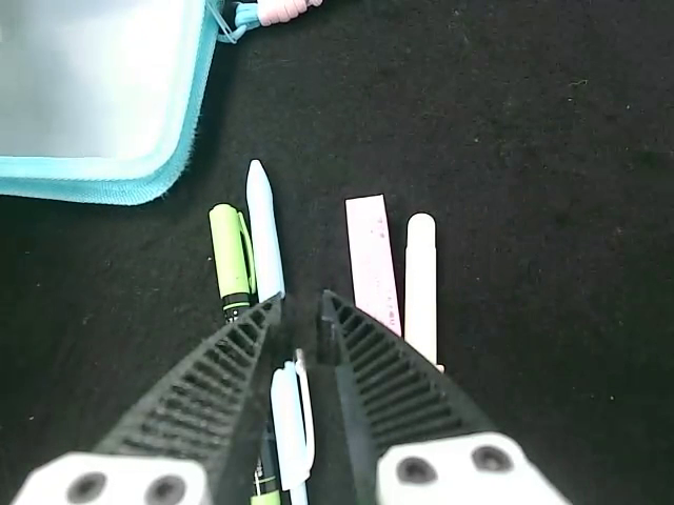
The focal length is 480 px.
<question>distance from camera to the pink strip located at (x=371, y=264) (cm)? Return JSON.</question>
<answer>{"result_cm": 19.5}</answer>
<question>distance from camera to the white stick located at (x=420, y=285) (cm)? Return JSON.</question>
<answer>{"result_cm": 19.5}</answer>
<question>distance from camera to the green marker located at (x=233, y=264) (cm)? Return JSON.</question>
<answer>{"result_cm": 19.8}</answer>
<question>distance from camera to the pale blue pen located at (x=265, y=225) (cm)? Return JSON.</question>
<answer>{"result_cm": 20.4}</answer>
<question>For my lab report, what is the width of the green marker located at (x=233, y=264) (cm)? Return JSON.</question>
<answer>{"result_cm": 1.6}</answer>
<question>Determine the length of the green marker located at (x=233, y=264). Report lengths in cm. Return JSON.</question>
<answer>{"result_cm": 4.6}</answer>
